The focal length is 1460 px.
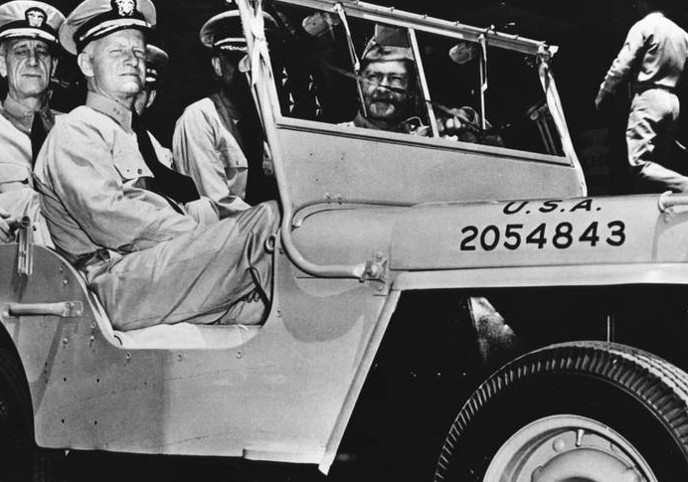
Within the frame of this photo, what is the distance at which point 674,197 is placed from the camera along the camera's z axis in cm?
379

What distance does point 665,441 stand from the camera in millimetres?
3587

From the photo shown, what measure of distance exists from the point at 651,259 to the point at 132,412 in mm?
1951

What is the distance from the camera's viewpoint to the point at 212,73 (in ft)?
21.9

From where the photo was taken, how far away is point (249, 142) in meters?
6.13

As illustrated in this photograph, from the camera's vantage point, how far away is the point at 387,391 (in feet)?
14.6

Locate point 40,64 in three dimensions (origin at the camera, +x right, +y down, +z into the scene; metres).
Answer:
(-1.33, -0.77, 6.42)

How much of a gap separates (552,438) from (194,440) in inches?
51.7

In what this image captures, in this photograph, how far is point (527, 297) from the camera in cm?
426

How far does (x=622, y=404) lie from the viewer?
369cm

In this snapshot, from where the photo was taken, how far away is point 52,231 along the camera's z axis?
565cm

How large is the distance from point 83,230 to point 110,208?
8.0 inches

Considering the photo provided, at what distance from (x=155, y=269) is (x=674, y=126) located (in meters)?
6.09

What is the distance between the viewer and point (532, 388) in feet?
12.7

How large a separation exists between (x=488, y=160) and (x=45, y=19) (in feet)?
6.78

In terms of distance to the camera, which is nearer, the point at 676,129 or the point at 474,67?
the point at 474,67

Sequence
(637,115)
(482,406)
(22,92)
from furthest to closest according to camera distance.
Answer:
1. (637,115)
2. (22,92)
3. (482,406)

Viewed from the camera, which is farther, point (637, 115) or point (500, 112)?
point (637, 115)

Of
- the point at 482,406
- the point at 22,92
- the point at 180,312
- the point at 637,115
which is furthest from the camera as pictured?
the point at 637,115

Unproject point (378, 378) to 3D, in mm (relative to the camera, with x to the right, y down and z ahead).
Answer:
(105, 418, 4435)

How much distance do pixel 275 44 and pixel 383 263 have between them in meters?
1.16

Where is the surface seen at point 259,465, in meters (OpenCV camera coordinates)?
(-0.27, 0.72, 4.67)

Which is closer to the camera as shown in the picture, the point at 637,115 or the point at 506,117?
the point at 506,117
